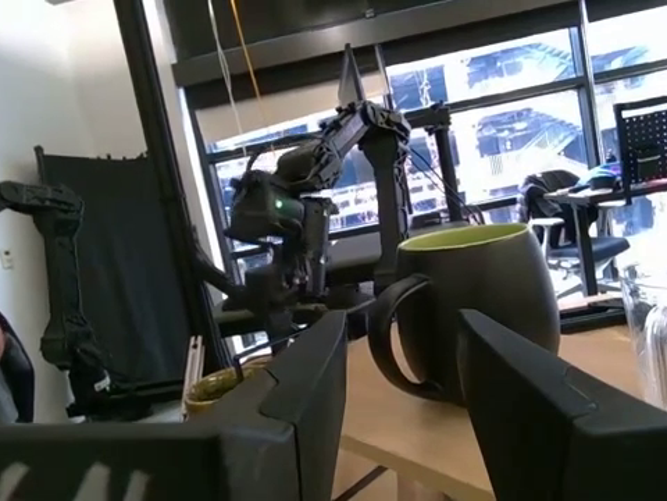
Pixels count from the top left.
How far away does the point at (589, 178) sit from the point where this was shot? Answer in a sentence. That's 2.42 m.
What's the depth of the point at (553, 194) in this frame? Tell me briefly. Depth: 2.75 m.
What's the distance from my viewpoint to the point at (453, 85)? Answer in a sentence. It's roughly 3.43 m from the lens.
